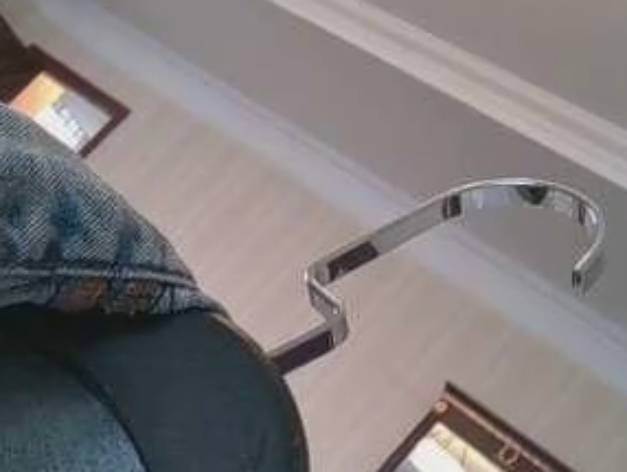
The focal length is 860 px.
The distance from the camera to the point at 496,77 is 315 centimeters.
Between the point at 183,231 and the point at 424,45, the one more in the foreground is the point at 424,45.
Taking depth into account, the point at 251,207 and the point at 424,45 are 137 centimeters apart.
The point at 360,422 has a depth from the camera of 368 centimeters.
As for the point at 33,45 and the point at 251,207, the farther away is the point at 33,45.
